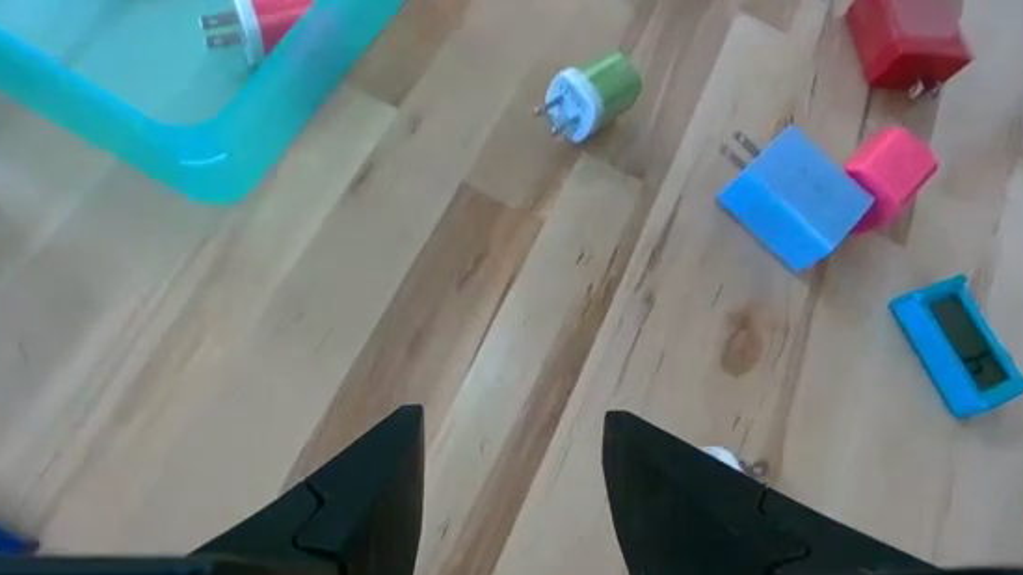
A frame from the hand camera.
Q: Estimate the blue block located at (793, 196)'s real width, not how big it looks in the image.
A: The estimated width of the blue block located at (793, 196) is 0.055 m.
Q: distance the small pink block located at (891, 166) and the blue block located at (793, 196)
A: Measured in 3D, the distance from the small pink block located at (891, 166) to the blue block located at (793, 196) is 0.056 m.
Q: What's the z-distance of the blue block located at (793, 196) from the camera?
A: The blue block located at (793, 196) lies at roughly 0.280 m from the camera.
